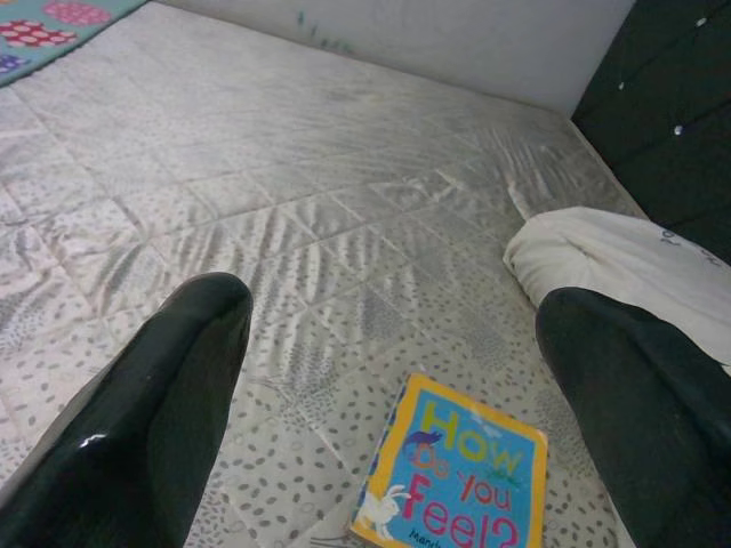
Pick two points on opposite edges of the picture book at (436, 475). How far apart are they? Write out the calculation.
Real size ≈ 17.5 cm
Edge pixels: (379, 451), (543, 521)
Size in the image = √((543 - 379)² + (521 - 451)²) = 178 px
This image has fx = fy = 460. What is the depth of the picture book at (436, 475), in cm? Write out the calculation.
Depth = focal length · real size / size in the image = 460 · 17.5 / 178 = 45.2 cm
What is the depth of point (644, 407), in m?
0.07
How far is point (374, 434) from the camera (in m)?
0.48
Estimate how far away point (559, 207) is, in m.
0.99
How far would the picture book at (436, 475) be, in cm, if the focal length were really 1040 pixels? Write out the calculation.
Depth = focal length · real size / size in the image = 1040 · 17.5 / 178 = 102.2 cm
